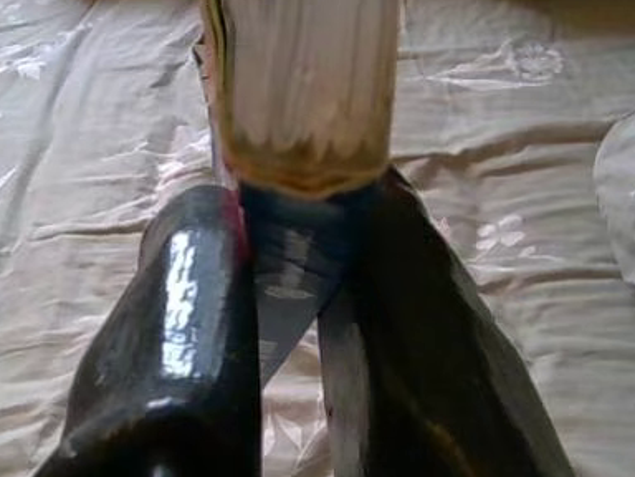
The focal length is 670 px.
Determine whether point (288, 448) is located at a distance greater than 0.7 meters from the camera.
No.
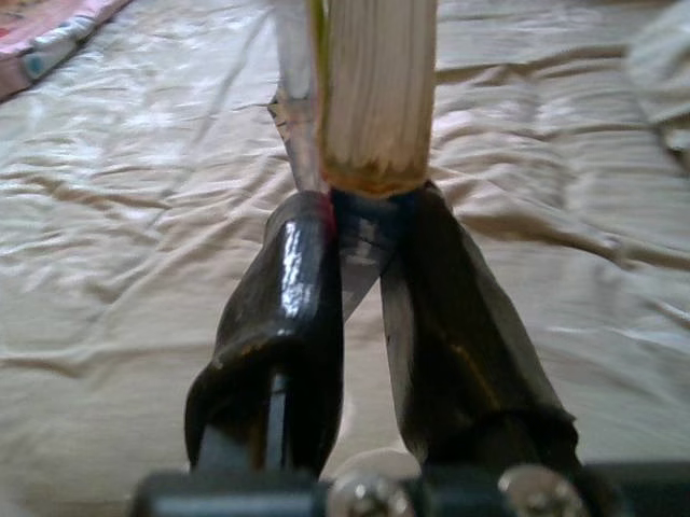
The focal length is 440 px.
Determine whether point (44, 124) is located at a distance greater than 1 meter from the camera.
No.
